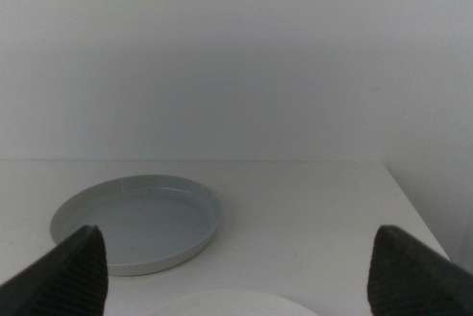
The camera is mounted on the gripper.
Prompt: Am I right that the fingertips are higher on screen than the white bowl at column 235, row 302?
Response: yes

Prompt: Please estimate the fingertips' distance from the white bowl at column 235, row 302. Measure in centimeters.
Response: 27.1 cm

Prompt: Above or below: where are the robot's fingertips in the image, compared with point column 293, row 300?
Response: above

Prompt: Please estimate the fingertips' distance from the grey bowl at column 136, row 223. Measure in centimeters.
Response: 40.2 cm

